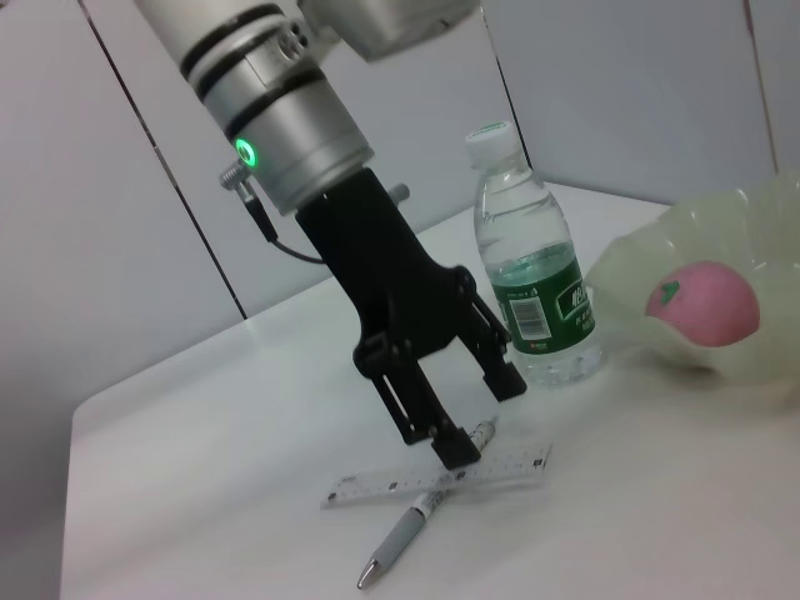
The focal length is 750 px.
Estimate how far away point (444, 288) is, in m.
0.39
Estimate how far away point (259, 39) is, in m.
0.35
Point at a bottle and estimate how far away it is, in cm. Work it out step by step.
Pixel: (531, 276)
Edges: (489, 128), (566, 380)
Apparent span = √((566 − 489)² + (380 − 128)²) = 264 px
Actual span ≈ 17.7 cm
Distance from the camera = focal length × actual span ÷ apparent span = 750 × 17.7 ÷ 264 = 50.3 cm
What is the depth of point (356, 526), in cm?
46.4
